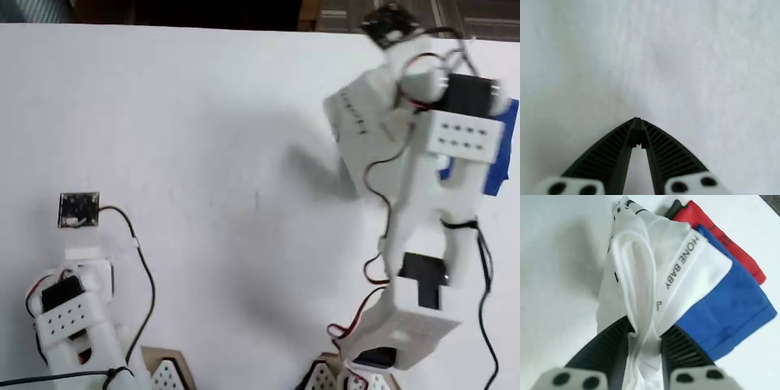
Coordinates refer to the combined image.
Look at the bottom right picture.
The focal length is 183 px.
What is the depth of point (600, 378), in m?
0.07
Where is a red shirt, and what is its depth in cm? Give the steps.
Position in the image: (716, 235)
Edges: (680, 208), (760, 268)
Apparent size = sqrt((760 - 680)**2 + (268 - 208)**2) = 100 px
Real size ~ 15.6 cm
Distance from the camera = focal length * real size / apparent size = 183 * 15.6 / 100 = 28.5 cm
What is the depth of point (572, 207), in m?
0.25
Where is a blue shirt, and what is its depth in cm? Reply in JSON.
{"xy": [727, 313], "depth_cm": 28.1}
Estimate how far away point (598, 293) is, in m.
0.27
